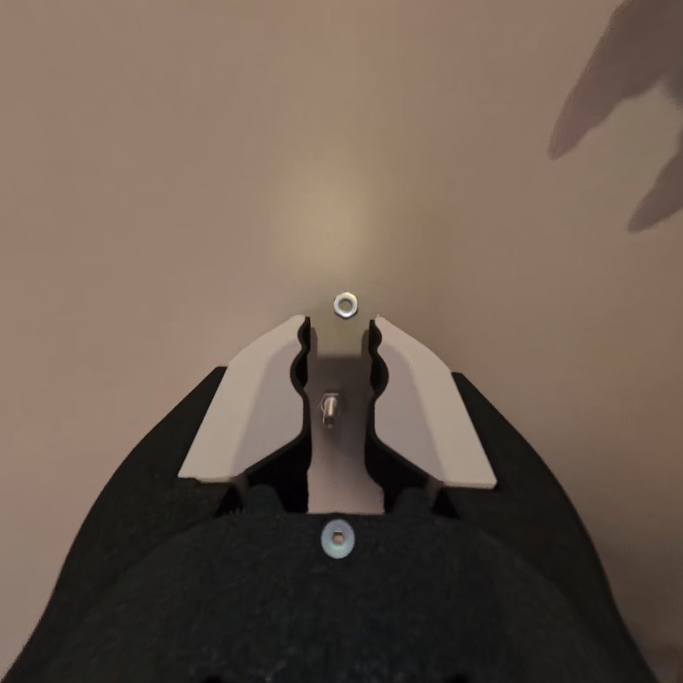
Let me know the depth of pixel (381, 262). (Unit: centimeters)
Somewhere near 16.8 centimeters.
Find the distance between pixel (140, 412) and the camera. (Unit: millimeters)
Depth: 175 millimeters.
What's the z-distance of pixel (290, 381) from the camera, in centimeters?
I'd estimate 8.8 centimeters.
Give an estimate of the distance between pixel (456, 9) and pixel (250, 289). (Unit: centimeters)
About 18.5 centimeters.
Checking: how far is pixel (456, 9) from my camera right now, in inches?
The depth is 5.9 inches.
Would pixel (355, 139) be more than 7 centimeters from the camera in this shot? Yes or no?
Yes.
